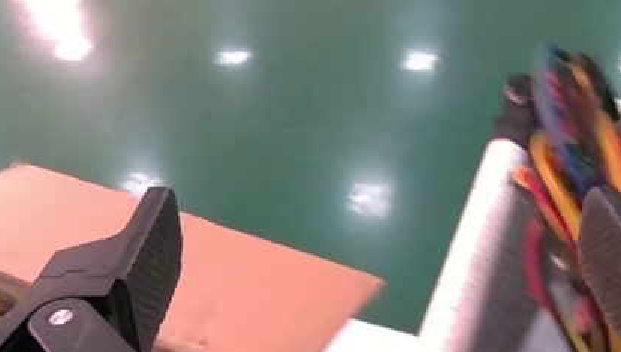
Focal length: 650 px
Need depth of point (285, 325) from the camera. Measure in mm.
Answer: Around 402 mm.
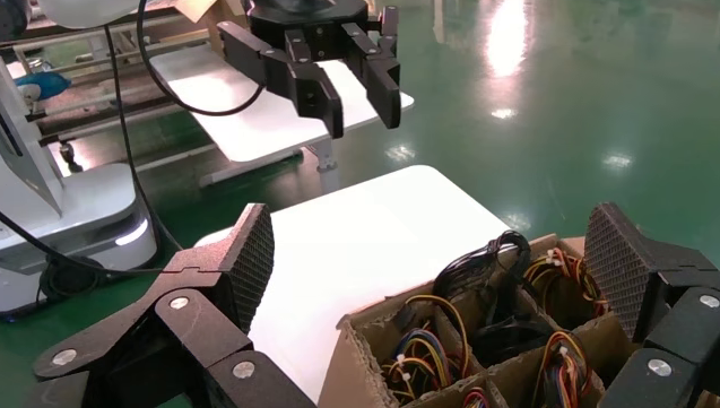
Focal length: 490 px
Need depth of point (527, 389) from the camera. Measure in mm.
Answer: Around 419 mm.
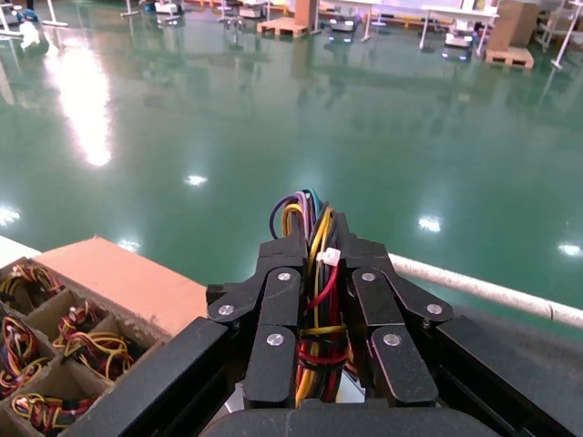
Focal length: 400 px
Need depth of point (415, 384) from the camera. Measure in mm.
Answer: Around 77 mm.
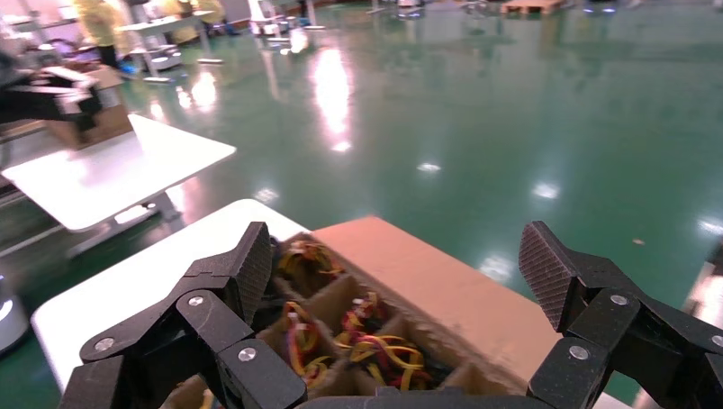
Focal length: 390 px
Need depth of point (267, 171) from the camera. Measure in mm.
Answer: Around 2652 mm.
